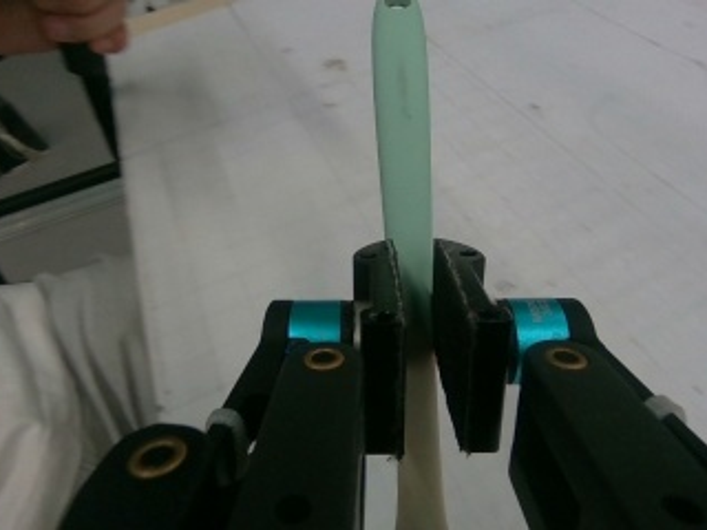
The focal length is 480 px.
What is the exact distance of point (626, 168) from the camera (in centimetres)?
25.8

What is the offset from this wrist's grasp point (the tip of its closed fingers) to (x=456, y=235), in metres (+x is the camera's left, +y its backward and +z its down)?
(-0.041, -0.132, -0.024)

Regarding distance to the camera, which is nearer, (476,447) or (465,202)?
(476,447)

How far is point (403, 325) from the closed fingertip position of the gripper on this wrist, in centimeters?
3.4

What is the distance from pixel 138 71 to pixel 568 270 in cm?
38.0

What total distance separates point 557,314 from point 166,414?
176 millimetres

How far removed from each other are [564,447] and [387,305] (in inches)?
1.36

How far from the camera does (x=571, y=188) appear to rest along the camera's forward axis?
0.26 metres

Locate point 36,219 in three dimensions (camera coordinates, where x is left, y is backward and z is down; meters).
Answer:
(0.903, -1.376, -0.129)

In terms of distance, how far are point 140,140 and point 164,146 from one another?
24mm

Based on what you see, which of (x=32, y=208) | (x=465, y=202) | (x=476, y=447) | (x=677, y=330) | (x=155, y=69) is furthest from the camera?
(x=32, y=208)

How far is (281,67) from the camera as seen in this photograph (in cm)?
38.1

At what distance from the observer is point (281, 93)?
14.00 inches

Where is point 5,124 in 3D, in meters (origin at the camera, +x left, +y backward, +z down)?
(1.116, -1.550, -0.450)

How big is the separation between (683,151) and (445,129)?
5.27 inches

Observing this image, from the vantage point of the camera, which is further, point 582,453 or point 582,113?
point 582,113

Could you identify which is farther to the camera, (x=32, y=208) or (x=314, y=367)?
(x=32, y=208)

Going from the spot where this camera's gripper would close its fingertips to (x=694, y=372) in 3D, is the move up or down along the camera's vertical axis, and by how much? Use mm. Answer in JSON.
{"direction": "down", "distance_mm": 33}

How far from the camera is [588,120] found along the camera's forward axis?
11.34 inches

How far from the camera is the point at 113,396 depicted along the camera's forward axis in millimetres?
305

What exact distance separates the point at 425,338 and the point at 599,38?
1.131 feet

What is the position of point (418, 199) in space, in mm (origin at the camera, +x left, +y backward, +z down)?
(-14, -103, -14)

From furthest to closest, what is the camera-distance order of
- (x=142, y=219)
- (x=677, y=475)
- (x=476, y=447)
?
(x=142, y=219)
(x=476, y=447)
(x=677, y=475)

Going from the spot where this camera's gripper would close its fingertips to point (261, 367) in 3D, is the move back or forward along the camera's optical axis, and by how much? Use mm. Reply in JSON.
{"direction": "back", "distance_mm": 34}

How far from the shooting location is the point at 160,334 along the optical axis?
231 millimetres

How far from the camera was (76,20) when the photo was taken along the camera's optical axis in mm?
307

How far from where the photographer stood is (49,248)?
1293mm
